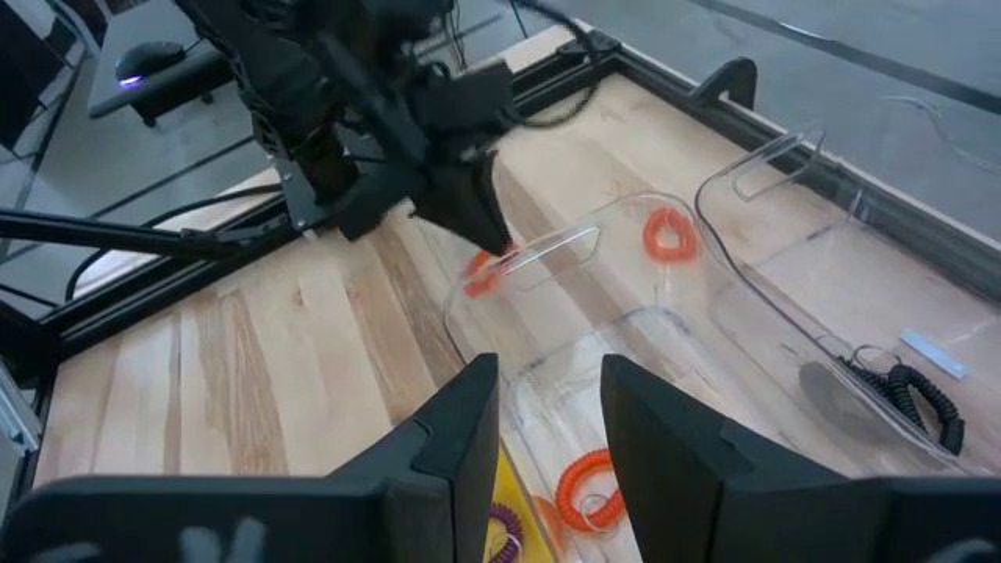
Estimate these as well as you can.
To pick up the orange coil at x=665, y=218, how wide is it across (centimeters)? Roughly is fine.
about 4 centimeters
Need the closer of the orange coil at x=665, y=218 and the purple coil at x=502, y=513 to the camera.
the purple coil
